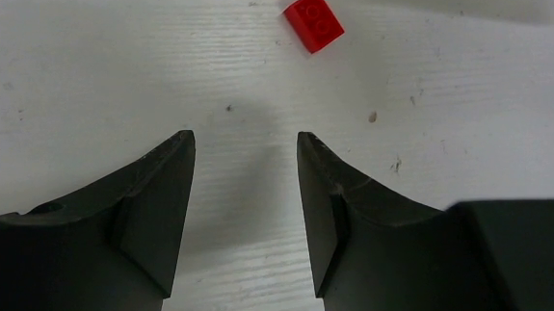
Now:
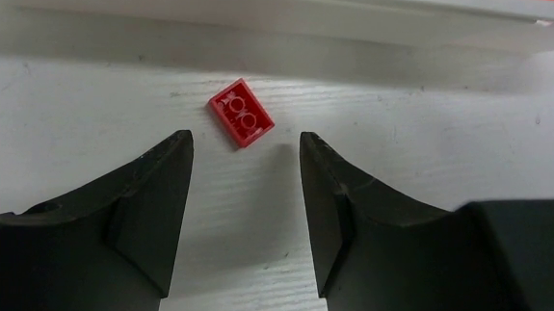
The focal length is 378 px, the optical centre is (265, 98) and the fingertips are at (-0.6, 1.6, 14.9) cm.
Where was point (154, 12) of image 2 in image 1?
out of view
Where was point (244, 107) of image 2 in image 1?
[318, 14]
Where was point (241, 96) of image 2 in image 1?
[315, 4]
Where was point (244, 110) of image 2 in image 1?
[318, 16]
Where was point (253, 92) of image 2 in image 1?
[325, 1]
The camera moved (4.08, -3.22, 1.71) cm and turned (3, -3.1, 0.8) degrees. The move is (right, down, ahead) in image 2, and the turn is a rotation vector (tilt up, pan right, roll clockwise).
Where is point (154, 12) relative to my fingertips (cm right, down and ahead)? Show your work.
Match in image 1: out of view, so can't triangulate
Depth ≈ 14.4 cm
Right of the camera = (x - centre x) · depth / focal length = (154 - 265) · 14.4 / 378 = -4.2 cm
Down from the camera = (y - centre y) · depth / focal length = (12 - 98) · 14.4 / 378 = -3.3 cm
From the fingertips = (right, down, depth) - fingertips = (-4.2, -3.3, 14.4) - (-0.6, 1.6, 14.9) = (-3.6, -4.9, -0.5) cm
Would the fingertips close on that exact spot? no
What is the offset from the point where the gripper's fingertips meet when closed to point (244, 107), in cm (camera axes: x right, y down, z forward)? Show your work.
Match in image 1: (318, 14)
Lens distortion: small
Corrected for the turn = (318, 14) rotated by (-3, 3.1, -0.8) degrees = (337, 33)
Disparity in x = 337 - 244 = 93 px
Pixels from centre = 337 - 265 = 72 px
Depth = (focal length · move right - pixels from centre · move ahead) / disparity = (378 · 4.08 - 72 · 1.71) / 93 = (1542.24 - 123.12) / 93 = 1419.12 / 93 = 15.3 cm
Right of the camera = (x - centre x) · depth / focal length = (244 - 265) · 15.3 / 378 = -0.8 cm
Down from the camera = (y - centre y) · depth / focal length = (107 - 98) · 15.3 / 378 = 0.4 cm
From the fingertips = (right, down, depth) - fingertips = (-0.8, 0.4, 15.3) - (-0.6, 1.6, 14.9) = (-0.2, -1.2, 0.4) cm
Would the fingertips close on that exact spot? maybe
